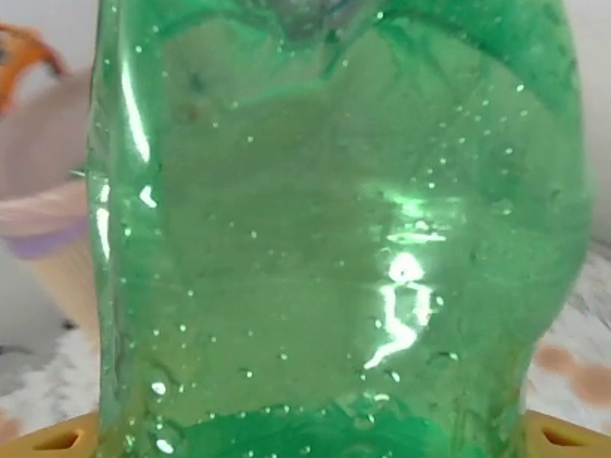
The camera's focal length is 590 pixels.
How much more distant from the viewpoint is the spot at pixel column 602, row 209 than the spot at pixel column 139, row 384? 53.4 centimeters
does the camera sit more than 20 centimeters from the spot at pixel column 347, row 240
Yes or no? no
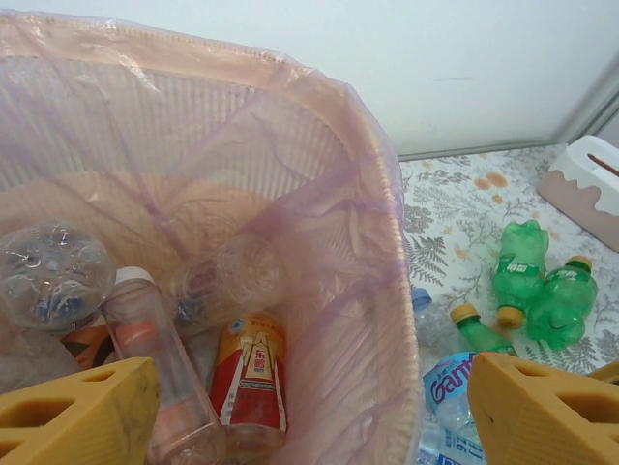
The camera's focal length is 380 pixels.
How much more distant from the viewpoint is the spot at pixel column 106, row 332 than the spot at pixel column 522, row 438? 23.7 centimeters
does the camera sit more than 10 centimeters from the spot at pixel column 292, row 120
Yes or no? yes
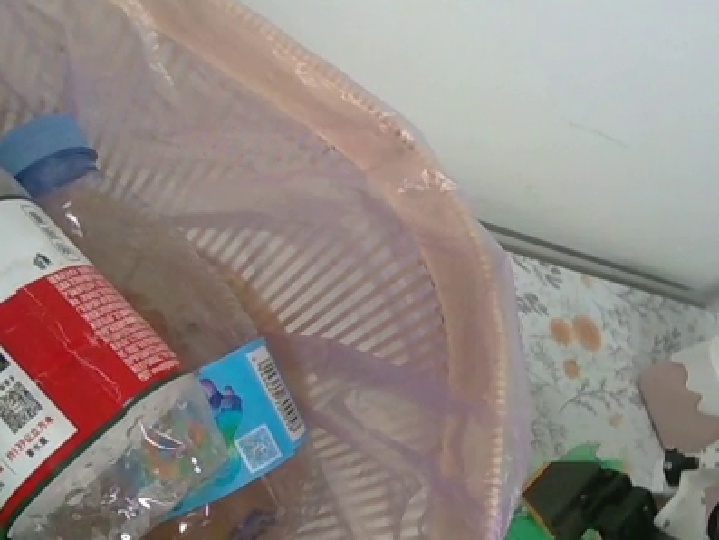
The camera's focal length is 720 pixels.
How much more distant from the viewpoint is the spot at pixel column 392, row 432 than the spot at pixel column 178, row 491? 5.3 centimeters
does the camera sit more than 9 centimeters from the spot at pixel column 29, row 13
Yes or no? yes
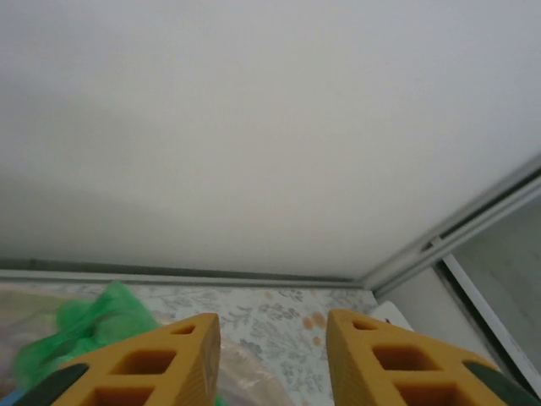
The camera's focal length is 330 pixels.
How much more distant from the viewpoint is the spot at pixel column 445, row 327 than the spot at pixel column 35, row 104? 57.5 centimeters
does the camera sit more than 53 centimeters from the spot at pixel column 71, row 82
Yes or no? no
